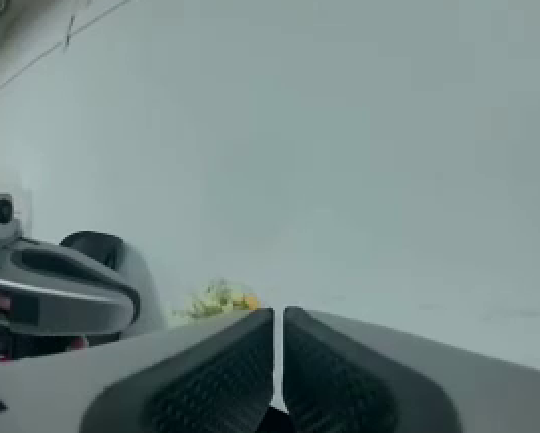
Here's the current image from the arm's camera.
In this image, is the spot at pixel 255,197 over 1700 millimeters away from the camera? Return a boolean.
false
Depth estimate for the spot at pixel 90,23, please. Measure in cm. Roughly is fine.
around 122 centimeters
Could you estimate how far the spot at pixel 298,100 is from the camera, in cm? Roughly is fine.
around 67 centimeters
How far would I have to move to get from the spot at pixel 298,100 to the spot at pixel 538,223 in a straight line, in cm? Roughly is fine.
around 56 centimeters
